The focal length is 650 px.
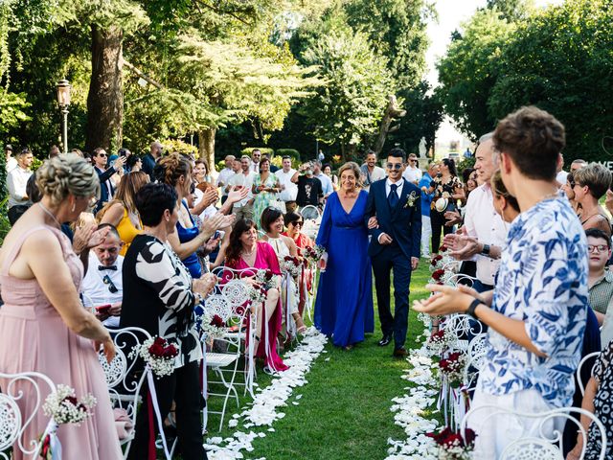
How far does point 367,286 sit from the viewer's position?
315 inches

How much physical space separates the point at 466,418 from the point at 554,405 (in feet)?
1.04

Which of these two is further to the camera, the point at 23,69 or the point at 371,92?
the point at 371,92

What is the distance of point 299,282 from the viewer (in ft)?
29.0

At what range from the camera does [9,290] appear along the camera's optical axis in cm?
310

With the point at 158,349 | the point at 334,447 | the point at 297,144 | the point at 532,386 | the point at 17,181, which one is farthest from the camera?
the point at 297,144

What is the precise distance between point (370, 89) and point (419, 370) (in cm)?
3204

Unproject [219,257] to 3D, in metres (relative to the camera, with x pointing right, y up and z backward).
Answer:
(-0.98, -0.31, -7.29)

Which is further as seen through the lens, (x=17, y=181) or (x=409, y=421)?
(x=17, y=181)

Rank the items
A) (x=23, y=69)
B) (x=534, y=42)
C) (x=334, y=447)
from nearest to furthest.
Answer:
1. (x=334, y=447)
2. (x=23, y=69)
3. (x=534, y=42)

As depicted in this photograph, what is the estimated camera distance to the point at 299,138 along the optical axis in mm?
46062

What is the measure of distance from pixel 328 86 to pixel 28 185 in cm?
3197

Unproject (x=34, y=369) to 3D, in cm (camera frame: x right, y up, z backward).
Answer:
(-133, -68, -315)

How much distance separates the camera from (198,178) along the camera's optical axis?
1117 cm

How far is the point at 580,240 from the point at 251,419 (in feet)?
12.6

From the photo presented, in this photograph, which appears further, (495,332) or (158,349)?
(158,349)

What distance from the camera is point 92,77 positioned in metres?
18.8

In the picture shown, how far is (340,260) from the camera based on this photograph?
26.3ft

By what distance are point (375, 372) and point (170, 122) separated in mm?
17504

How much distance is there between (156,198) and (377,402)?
3155 millimetres

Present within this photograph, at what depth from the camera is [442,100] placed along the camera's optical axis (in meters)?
50.2

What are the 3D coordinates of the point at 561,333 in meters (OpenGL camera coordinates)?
(0.87, -0.35, -2.20)

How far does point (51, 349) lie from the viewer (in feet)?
10.5
